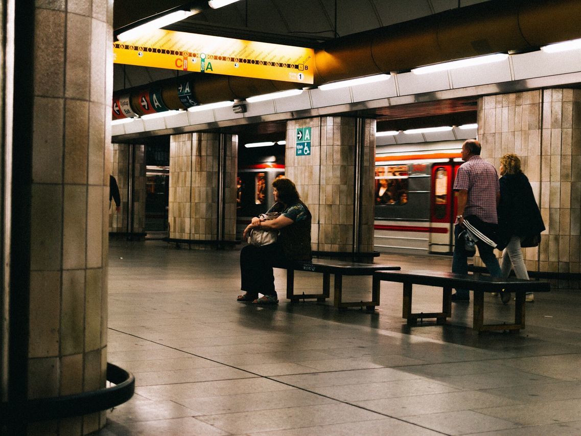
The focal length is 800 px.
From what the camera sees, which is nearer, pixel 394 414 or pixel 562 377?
pixel 394 414

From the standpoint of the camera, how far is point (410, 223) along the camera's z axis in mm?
20642

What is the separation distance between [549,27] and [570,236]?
3408mm

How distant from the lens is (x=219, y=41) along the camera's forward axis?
39.8 feet

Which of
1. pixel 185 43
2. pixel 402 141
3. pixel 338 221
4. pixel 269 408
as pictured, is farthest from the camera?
pixel 402 141

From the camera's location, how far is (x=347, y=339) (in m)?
6.70

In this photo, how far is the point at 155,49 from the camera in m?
11.6

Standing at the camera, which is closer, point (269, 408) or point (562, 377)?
point (269, 408)

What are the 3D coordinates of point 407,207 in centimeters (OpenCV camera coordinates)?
(300, -26, 2070)

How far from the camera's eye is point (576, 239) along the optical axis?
11.9 m

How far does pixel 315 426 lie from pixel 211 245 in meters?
17.4

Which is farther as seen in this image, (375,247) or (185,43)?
(375,247)

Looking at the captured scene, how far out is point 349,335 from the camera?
6923 mm

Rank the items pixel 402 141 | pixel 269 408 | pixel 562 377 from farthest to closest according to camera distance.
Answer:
pixel 402 141 > pixel 562 377 > pixel 269 408

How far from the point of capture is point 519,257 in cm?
952

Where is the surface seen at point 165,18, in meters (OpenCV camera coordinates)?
(-1.30, -2.07, 8.36)

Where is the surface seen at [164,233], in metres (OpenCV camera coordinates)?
(-4.87, 0.61, 31.04)

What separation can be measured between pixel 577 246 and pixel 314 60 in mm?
5190

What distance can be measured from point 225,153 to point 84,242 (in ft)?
58.2

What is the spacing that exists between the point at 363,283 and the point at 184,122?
34.9 ft

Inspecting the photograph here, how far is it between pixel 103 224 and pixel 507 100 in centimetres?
967

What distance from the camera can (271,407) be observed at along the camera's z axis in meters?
4.33

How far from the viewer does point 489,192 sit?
916 centimetres
